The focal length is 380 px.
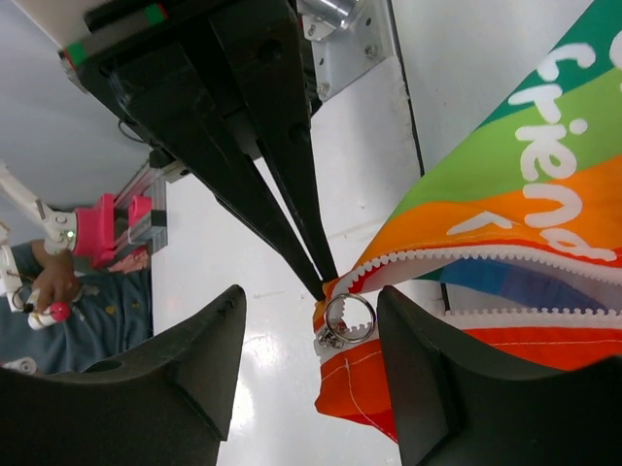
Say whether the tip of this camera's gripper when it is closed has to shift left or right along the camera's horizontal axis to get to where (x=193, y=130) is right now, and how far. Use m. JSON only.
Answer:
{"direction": "left", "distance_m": 0.035}

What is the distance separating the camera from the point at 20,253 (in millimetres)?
818

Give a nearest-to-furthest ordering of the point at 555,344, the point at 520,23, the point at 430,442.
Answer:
the point at 430,442 < the point at 555,344 < the point at 520,23

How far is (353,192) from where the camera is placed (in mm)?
328

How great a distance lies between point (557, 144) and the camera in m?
0.18

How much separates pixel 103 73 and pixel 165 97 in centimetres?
1.8

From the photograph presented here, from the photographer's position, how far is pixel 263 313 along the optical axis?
42.7cm

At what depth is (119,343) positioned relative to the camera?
88.0 cm

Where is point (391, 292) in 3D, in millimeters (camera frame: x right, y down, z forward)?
(26, 20, 133)

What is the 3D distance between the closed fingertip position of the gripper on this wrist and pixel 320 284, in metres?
0.02

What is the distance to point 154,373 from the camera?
67 mm

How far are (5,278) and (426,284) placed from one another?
2.588 ft

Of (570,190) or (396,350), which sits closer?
(396,350)

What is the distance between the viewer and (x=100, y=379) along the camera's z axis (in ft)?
0.20

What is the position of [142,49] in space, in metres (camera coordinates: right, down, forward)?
(-0.046, -0.050, 0.101)

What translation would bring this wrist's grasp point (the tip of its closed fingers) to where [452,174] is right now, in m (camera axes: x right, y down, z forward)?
(0.068, -0.053, 0.036)

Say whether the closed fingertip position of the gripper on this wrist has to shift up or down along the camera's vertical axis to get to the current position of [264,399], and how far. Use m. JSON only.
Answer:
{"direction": "down", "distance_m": 0.157}

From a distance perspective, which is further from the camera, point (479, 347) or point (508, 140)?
point (508, 140)

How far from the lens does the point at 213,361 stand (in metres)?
0.10

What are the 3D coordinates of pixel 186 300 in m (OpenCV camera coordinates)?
(-0.204, 0.102, 0.599)

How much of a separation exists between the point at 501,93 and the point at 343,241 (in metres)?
0.16

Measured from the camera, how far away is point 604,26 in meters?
0.17

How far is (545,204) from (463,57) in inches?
5.35

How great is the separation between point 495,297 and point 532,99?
0.11 m

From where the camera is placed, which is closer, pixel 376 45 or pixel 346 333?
pixel 346 333

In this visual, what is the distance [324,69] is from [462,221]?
9.58 inches

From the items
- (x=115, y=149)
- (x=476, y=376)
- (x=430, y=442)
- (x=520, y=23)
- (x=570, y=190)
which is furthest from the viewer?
(x=115, y=149)
